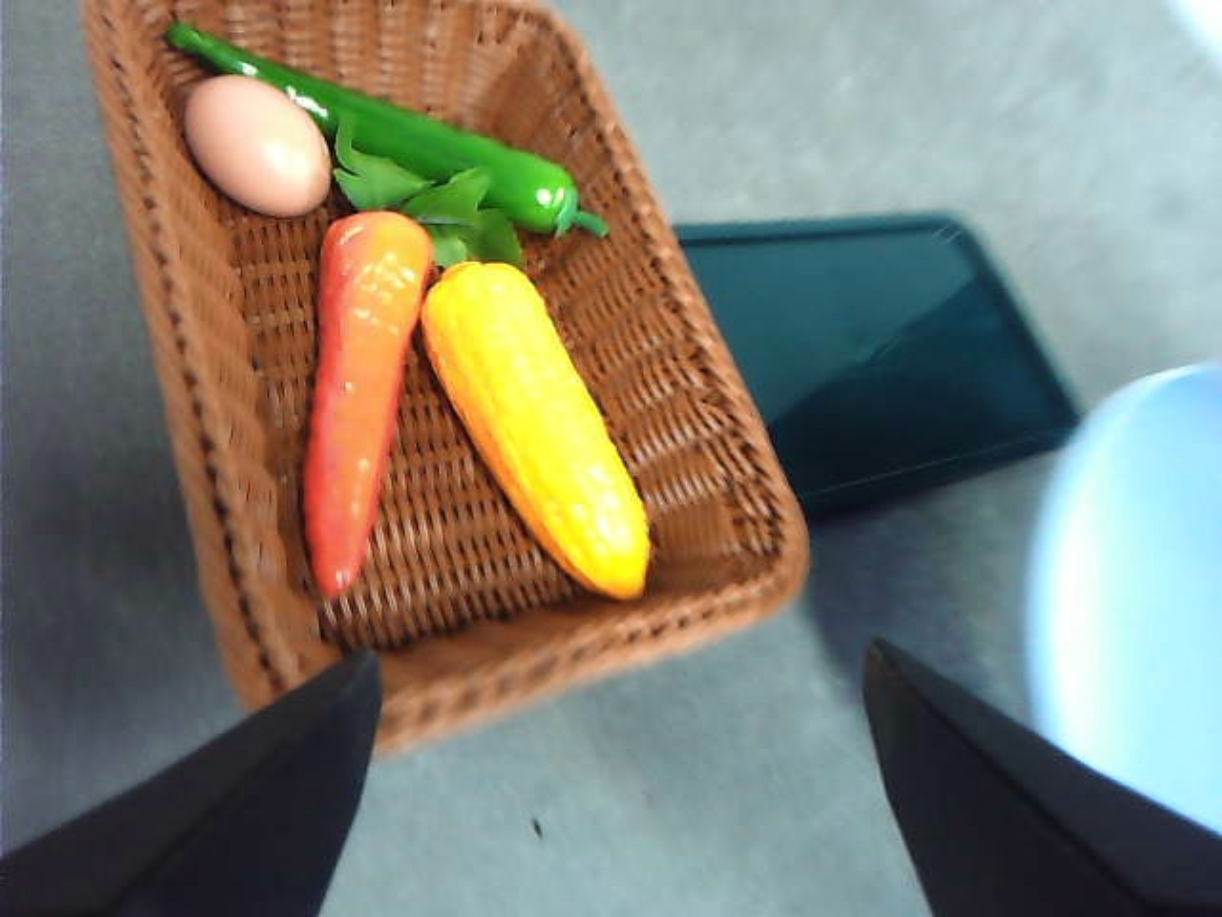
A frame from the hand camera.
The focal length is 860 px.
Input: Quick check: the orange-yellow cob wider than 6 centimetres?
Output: No
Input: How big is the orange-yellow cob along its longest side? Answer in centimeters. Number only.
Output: 13.4
